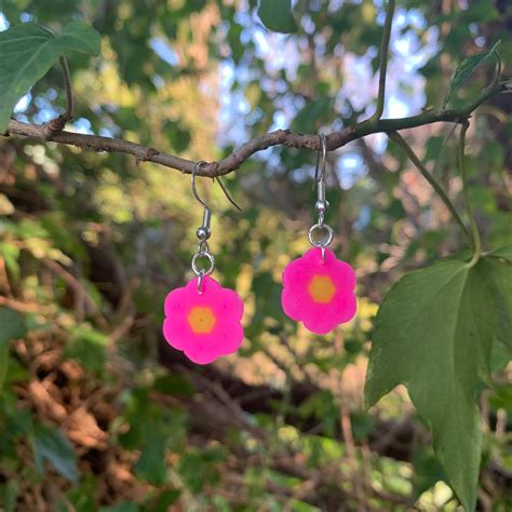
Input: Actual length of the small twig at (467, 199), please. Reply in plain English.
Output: I make the small twig at (467, 199) about 30 mm.
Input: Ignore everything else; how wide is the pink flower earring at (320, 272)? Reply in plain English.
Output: 14 mm or so.
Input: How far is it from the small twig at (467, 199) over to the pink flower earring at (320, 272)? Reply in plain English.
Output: About 42 mm apart.
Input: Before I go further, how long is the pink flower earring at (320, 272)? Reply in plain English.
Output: Probably 40 mm.
